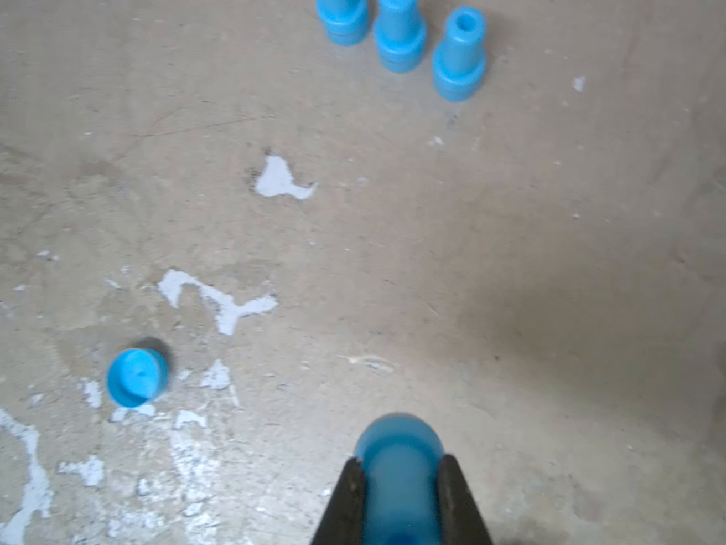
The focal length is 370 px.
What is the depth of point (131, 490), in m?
0.182
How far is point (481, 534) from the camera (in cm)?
7.0
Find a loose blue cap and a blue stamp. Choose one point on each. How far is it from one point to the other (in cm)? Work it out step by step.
Loose blue cap: pixel (135, 378), depth ≈ 18.6 cm
Blue stamp: pixel (399, 505), depth ≈ 7.9 cm
Difference across the image ≈ 13.1 cm
Depth difference = 18.6 − 7.9 = 10.7 cm
Straight-line distance = √(difference across the image² + depth difference²) = √(13.1² + 10.7²) = 16.9 cm
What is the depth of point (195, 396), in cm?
18.6
